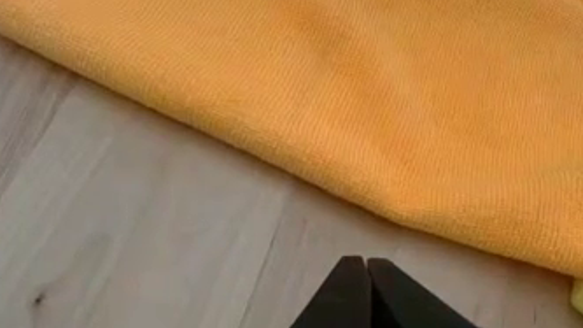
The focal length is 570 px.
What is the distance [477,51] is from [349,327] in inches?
8.43

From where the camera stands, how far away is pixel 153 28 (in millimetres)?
232

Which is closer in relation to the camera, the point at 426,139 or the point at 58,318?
the point at 58,318

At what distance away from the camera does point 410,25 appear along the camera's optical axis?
26.0cm

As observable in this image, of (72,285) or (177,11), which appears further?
(177,11)

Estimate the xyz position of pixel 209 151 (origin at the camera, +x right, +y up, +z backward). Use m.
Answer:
(-0.031, 0.004, -0.222)

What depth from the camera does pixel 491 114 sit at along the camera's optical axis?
0.800 ft

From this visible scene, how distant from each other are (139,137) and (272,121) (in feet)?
0.167

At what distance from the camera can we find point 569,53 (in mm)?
271

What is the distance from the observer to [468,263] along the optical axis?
21.8cm

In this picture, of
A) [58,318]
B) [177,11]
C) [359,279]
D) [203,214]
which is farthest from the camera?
[177,11]

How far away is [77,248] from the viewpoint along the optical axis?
19.4cm

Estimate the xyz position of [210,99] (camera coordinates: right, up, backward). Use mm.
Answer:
(-30, 24, -219)

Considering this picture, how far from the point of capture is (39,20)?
0.722ft

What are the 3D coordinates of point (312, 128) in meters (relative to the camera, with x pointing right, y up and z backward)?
(0.008, 0.013, -0.222)

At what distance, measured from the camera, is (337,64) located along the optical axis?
9.55 inches

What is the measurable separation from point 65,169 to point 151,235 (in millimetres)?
40

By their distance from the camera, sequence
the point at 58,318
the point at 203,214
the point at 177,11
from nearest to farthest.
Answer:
the point at 58,318 → the point at 203,214 → the point at 177,11

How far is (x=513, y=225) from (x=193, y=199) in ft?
0.394

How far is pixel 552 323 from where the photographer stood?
8.29 inches

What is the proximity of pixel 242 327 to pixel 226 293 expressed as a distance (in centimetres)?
1.3

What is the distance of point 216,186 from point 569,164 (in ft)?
0.470

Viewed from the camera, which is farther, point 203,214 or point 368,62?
point 368,62
